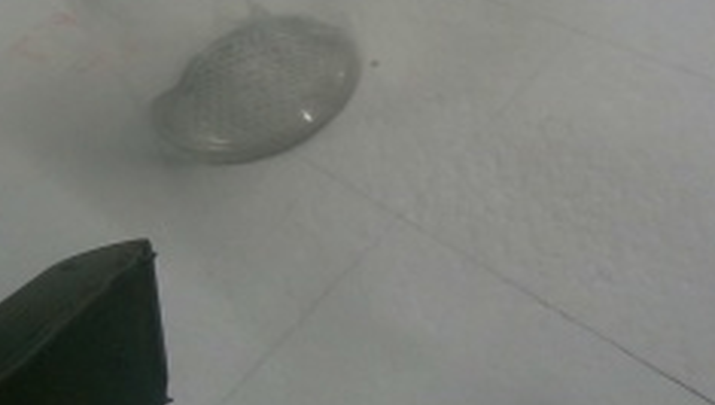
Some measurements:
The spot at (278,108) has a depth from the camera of 22.1 cm.
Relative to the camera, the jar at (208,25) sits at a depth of 18.4 cm.
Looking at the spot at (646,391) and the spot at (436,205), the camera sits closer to the spot at (646,391).
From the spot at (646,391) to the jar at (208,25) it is 14.4 cm.
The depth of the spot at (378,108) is 21.7 cm.
